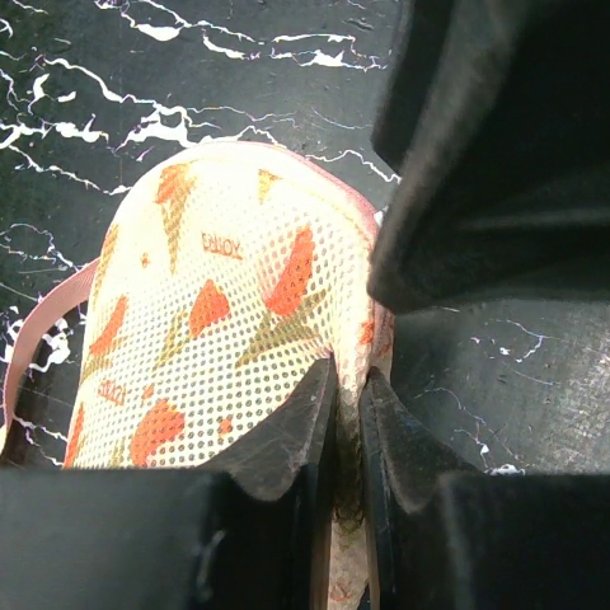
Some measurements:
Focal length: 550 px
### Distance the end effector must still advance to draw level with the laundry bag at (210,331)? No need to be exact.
Something like 0.03 metres.

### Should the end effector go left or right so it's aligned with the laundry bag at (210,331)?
My answer: left.

